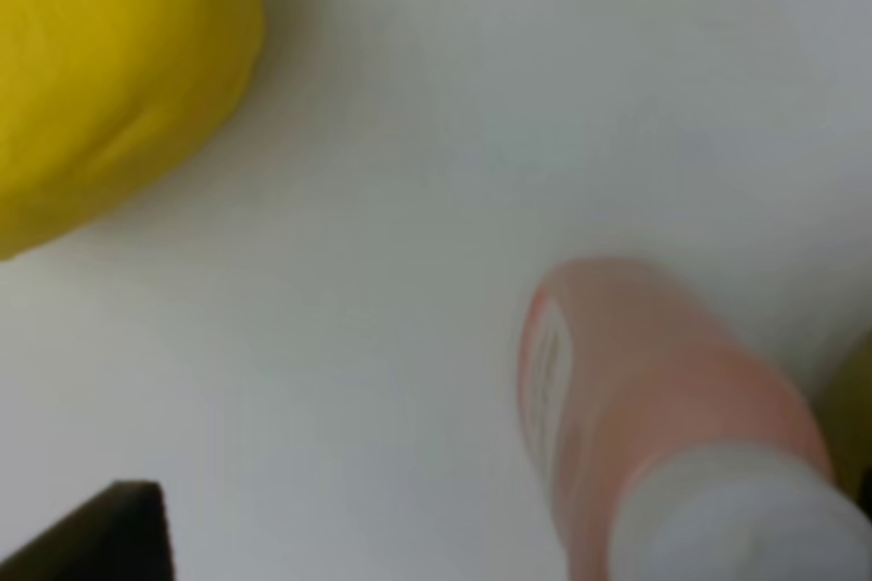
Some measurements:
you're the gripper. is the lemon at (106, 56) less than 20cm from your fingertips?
Yes
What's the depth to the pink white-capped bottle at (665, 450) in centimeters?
11.2cm
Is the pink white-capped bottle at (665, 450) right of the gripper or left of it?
Right
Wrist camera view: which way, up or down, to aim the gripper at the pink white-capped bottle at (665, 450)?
Up
